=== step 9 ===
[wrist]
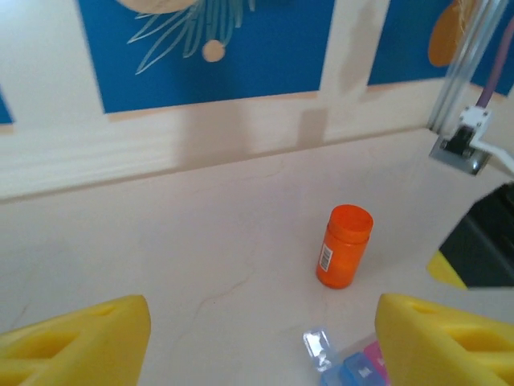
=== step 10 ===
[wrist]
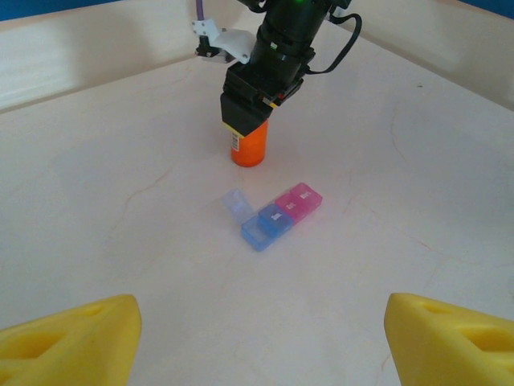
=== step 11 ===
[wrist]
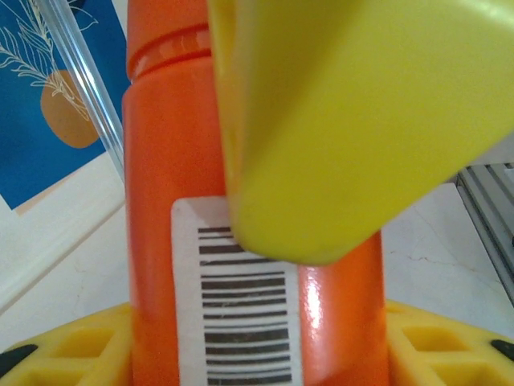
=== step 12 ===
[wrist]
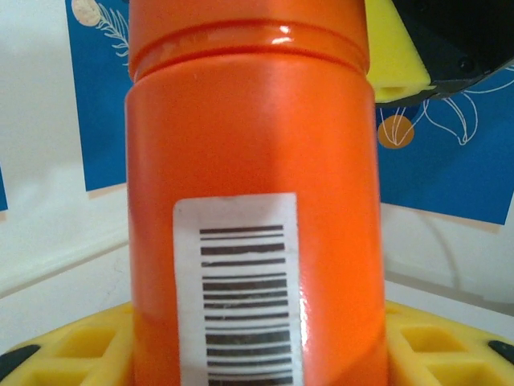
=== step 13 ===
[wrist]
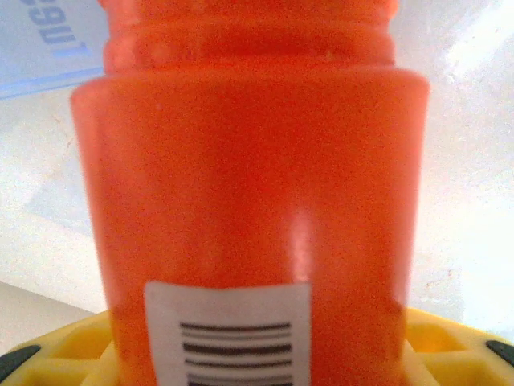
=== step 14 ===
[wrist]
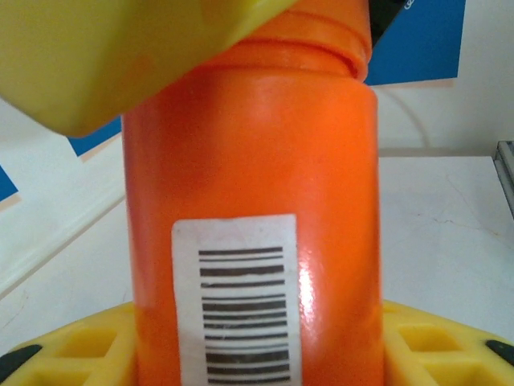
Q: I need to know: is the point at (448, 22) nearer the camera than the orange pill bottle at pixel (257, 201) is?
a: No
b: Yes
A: a
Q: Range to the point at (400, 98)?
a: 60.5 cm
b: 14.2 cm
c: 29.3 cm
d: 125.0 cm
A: a
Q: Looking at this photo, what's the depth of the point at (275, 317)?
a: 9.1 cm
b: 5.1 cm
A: b
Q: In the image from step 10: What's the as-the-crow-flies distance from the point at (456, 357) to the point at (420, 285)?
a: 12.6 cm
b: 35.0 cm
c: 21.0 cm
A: b
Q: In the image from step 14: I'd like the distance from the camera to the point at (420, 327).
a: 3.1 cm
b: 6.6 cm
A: b
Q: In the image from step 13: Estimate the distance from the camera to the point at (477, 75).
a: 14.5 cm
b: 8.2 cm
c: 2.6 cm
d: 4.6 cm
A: b
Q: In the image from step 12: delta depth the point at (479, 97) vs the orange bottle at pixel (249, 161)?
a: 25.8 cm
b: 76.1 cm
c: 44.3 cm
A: c
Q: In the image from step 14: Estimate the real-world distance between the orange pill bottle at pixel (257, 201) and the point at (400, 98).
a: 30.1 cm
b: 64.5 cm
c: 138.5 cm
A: b
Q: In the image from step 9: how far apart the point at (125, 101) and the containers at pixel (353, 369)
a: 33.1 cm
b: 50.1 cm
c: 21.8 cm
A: b
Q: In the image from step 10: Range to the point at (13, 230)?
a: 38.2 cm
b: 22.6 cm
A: a
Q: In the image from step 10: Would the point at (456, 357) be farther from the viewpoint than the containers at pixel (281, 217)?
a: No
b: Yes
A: a
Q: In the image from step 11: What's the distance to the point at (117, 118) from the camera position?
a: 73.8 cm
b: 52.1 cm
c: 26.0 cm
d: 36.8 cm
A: a
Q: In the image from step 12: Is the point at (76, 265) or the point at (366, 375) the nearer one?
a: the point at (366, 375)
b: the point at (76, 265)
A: a
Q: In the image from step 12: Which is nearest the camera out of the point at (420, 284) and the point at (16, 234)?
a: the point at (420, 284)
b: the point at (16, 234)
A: b
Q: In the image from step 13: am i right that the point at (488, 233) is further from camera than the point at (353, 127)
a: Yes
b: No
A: a
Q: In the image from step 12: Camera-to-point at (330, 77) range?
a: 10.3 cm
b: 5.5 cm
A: b
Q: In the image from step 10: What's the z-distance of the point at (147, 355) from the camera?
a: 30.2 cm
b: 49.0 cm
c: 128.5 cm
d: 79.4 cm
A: a
